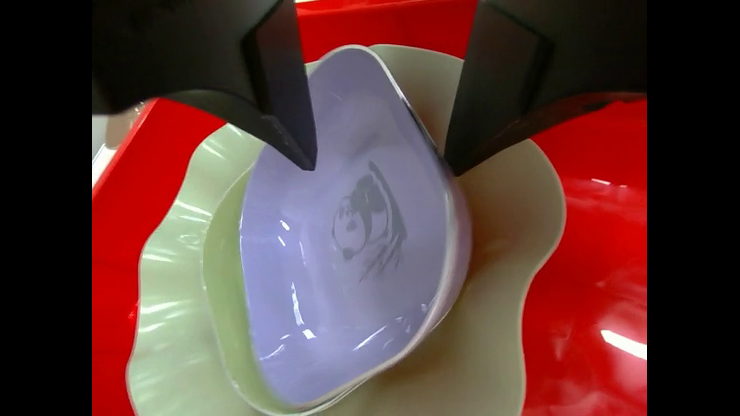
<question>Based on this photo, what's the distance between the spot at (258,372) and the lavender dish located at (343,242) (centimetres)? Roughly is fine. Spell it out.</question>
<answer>Seven centimetres.</answer>
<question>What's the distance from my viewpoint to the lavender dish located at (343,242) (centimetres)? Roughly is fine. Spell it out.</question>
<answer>Eighteen centimetres.</answer>
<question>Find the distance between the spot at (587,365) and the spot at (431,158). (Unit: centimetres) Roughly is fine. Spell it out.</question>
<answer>Eleven centimetres.</answer>
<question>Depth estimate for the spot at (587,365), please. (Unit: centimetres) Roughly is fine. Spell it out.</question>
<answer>Fourteen centimetres.</answer>
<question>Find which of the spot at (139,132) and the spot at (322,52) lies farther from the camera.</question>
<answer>The spot at (139,132).</answer>
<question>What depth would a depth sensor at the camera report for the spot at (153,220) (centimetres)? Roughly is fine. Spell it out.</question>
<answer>Thirty centimetres.</answer>
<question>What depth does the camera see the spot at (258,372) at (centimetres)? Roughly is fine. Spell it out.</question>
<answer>Sixteen centimetres.</answer>
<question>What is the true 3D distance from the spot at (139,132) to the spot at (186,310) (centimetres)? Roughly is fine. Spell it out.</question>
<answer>Seventeen centimetres.</answer>
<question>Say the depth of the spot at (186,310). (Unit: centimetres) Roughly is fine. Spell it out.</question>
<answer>Nineteen centimetres.</answer>
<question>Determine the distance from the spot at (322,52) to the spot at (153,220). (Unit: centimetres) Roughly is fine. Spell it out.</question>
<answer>Twenty-one centimetres.</answer>
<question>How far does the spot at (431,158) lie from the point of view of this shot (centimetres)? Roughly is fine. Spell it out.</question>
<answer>Fourteen centimetres.</answer>
